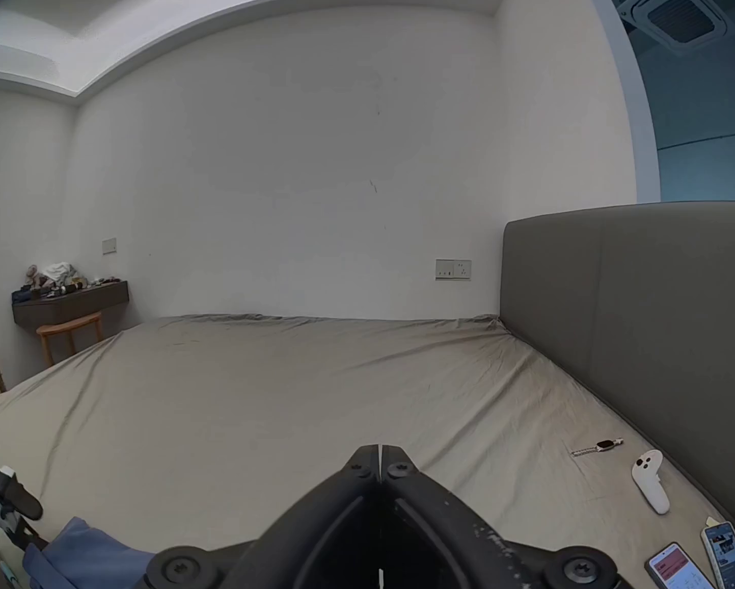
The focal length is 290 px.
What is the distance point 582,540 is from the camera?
21.5 cm

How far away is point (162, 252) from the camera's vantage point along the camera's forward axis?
1.45 meters

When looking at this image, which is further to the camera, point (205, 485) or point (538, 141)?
point (538, 141)

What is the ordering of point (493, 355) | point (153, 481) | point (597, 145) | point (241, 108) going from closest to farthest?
1. point (153, 481)
2. point (597, 145)
3. point (493, 355)
4. point (241, 108)

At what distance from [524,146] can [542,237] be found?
51.9 cm

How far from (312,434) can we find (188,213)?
4.778ft

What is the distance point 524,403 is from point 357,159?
124.6 cm

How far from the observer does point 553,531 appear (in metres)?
0.25

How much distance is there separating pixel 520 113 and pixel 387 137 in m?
0.66

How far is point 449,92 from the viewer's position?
48.32 inches

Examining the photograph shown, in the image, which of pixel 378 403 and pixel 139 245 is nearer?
pixel 378 403

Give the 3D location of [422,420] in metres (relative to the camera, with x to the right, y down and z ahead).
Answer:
(0.115, 0.269, 0.569)

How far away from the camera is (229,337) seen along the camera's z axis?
1.14 meters

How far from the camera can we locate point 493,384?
711 millimetres

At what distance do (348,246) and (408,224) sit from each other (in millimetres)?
307

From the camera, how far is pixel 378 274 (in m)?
1.40

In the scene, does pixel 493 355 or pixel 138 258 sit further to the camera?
pixel 138 258

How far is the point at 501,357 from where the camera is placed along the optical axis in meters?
0.90

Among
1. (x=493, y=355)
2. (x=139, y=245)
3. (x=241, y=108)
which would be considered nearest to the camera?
(x=493, y=355)

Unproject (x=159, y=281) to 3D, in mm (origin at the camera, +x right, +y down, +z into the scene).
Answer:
(-1265, -107, 1480)

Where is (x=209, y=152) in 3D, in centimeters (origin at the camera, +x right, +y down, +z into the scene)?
(-87.5, -79.6, 134.3)

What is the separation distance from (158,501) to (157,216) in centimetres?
165.3

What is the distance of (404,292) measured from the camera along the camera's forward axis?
4.629ft
